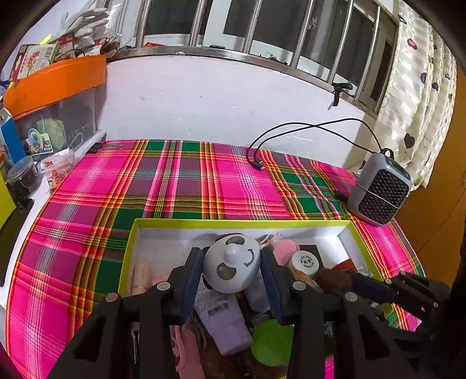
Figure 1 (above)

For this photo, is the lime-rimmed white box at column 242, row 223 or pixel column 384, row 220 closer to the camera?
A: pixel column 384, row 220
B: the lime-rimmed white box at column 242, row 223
B

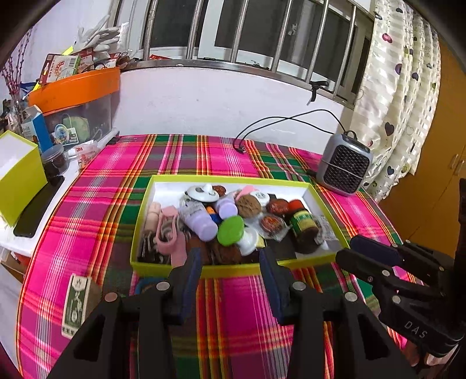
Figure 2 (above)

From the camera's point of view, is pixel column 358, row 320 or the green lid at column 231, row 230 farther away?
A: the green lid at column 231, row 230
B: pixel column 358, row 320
A

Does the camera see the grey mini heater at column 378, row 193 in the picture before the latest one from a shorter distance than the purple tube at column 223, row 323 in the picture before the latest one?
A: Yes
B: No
B

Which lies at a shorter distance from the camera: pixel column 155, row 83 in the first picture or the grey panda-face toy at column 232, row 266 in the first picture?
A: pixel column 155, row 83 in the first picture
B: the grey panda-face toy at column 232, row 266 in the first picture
B

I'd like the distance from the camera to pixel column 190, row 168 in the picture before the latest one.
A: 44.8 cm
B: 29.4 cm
B

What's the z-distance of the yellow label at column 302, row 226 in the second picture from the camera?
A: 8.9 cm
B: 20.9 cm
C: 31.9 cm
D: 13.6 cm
B

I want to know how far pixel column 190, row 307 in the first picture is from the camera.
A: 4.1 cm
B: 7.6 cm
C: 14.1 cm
B

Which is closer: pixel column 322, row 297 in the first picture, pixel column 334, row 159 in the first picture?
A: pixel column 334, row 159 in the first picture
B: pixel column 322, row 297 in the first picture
B

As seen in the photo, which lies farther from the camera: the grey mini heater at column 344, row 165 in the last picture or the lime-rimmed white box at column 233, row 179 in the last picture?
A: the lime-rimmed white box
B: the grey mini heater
B

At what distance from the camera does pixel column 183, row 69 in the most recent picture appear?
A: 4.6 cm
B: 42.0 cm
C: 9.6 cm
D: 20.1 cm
B

